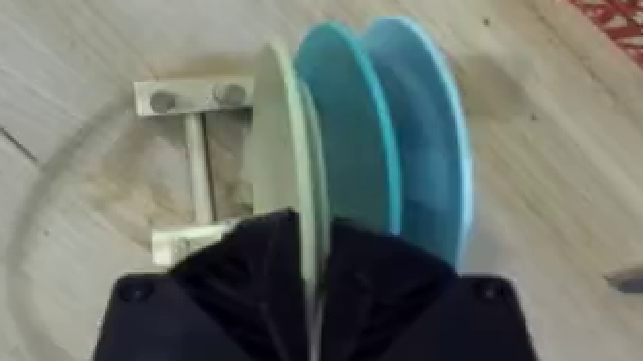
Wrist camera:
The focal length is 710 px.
1. Which one is deeper in the image, pixel column 406, row 150 or pixel column 597, row 292?
pixel column 597, row 292
2. How far is pixel column 537, row 24 located from pixel column 597, row 292?
about 14.3 cm
3. Guess how far pixel column 537, row 24 is from the lens.
about 35.5 cm
4. quick q: pixel column 527, row 278 under 20 cm from the cam? Yes or no?
no
5. What's the depth to pixel column 467, row 57?
about 35.0 cm
6. please estimate depth for pixel column 416, row 105
about 24.9 cm
7. Could you estimate how far pixel column 535, row 224 is from the camera?
about 36.6 cm
